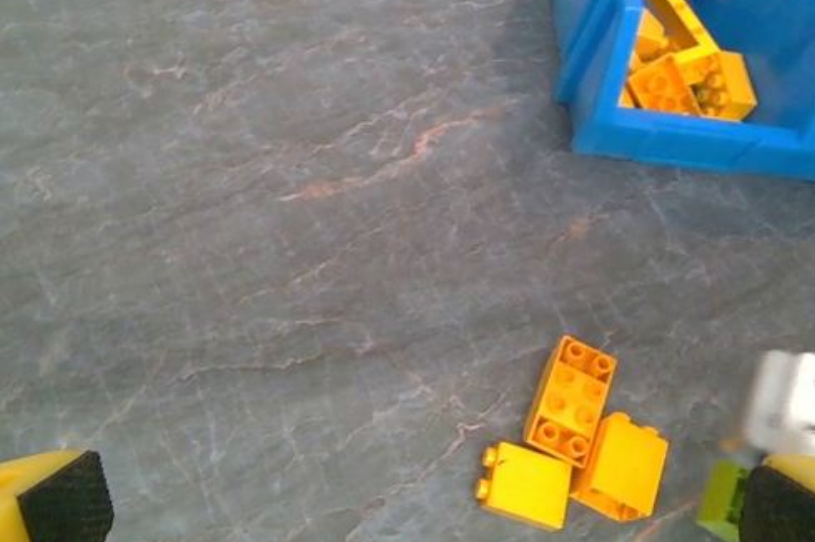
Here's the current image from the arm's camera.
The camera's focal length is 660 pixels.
Operator: Panning which way, right or left, would be sensible if you want the green lego located at (722, 497) centred in the shot?
Options: left | right
Robot: right
Operator: Should someone behind the camera, looking the same way, grab the green lego located at (722, 497) with their right or left hand if they want to reach across their body?
Options: right | left
Robot: left
